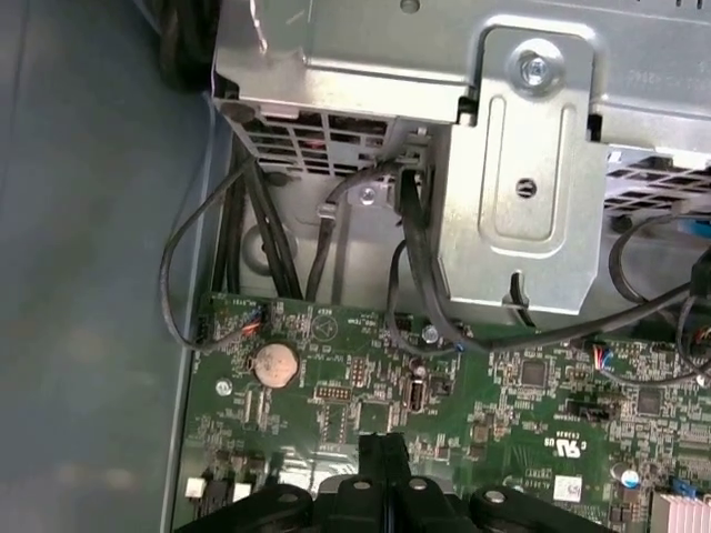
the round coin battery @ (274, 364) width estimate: 2.0 centimetres
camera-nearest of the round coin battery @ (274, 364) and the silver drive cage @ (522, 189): the silver drive cage
